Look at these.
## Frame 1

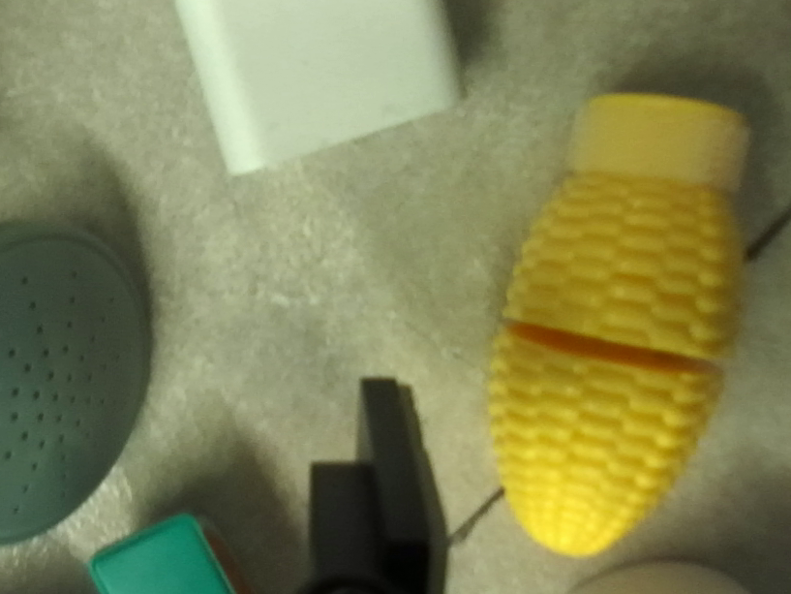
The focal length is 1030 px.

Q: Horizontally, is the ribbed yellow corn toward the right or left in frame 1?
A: Right
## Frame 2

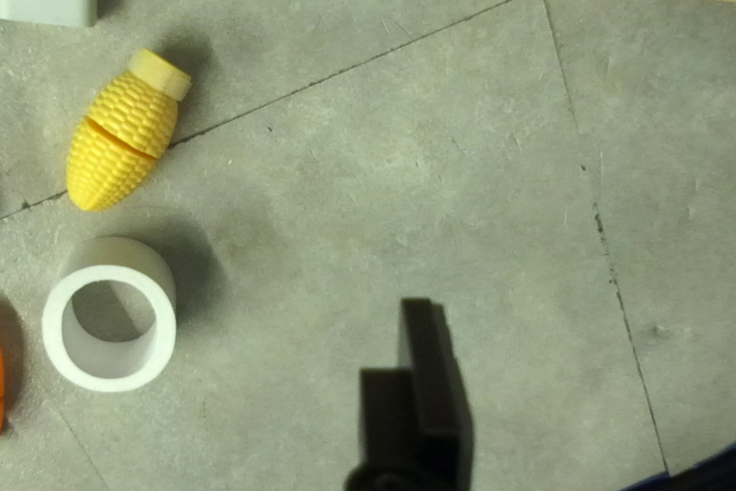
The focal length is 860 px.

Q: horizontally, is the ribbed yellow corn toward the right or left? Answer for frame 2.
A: Left
